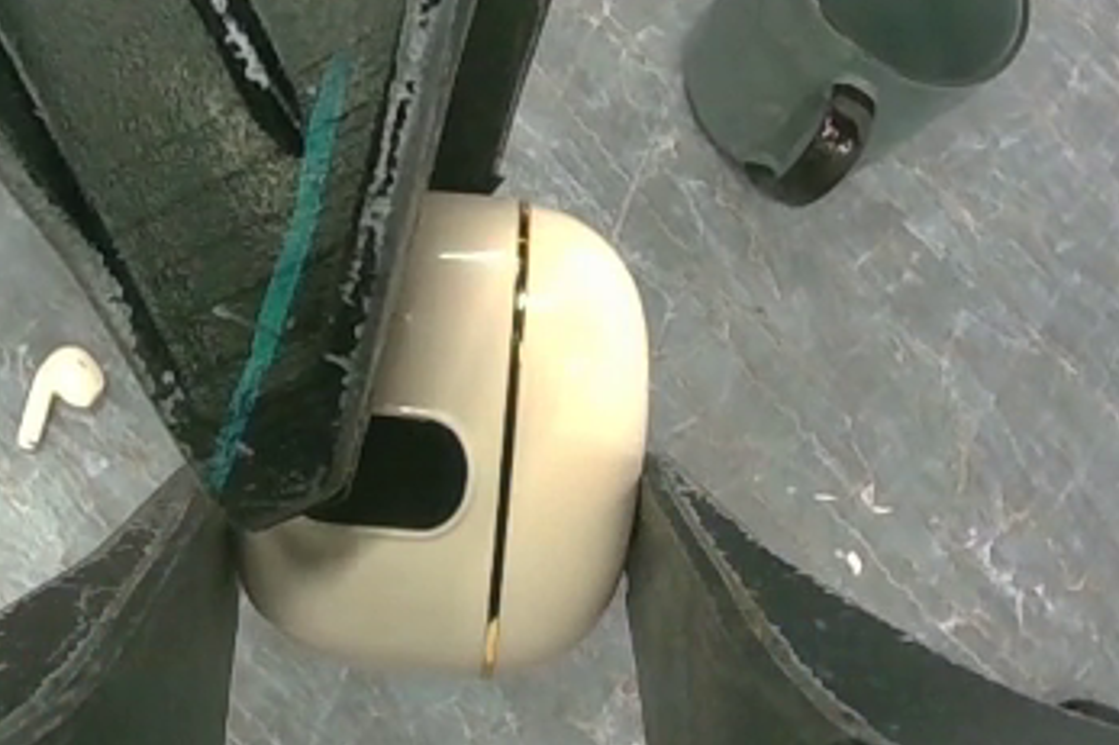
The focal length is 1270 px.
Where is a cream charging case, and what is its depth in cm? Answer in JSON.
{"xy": [472, 553], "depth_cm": 13.0}
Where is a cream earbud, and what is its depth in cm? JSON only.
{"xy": [69, 375], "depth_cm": 36.5}
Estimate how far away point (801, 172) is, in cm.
39.3
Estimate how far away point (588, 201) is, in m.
0.444
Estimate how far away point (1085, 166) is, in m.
0.519
